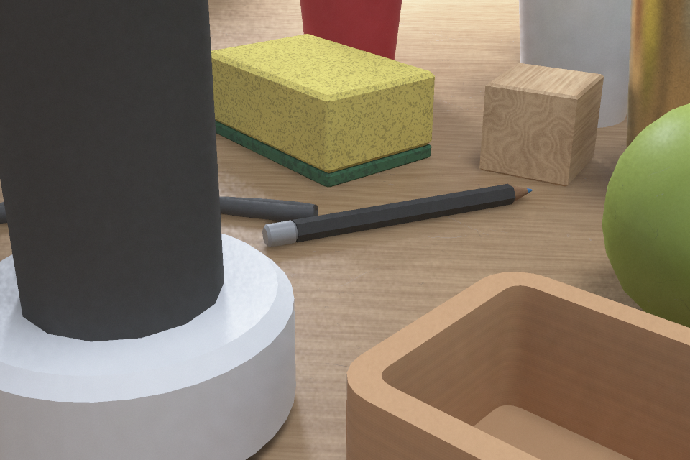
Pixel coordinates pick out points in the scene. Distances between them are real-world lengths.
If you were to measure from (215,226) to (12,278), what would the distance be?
0.189 feet

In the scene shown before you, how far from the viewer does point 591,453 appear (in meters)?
0.226

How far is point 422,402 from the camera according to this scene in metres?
0.184

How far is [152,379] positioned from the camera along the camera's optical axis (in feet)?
0.658

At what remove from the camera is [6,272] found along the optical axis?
0.792ft

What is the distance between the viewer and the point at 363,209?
13.65 inches

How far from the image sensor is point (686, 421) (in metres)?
0.211

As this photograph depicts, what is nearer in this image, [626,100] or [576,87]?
[576,87]

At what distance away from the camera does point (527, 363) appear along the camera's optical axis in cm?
23.6

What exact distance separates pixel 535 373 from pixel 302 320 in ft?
0.268

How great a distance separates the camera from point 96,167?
194mm

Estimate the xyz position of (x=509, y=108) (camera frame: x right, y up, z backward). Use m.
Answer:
(0.069, 0.051, -0.387)

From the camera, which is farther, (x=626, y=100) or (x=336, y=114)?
(x=626, y=100)

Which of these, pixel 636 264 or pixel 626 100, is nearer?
pixel 636 264

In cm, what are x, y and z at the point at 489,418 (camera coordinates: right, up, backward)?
(3.7, -4.9, -23.9)

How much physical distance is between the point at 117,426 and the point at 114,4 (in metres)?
0.089

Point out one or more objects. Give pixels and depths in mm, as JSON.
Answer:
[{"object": "pencil", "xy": [389, 214], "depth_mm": 347}]

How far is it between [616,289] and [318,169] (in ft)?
0.450
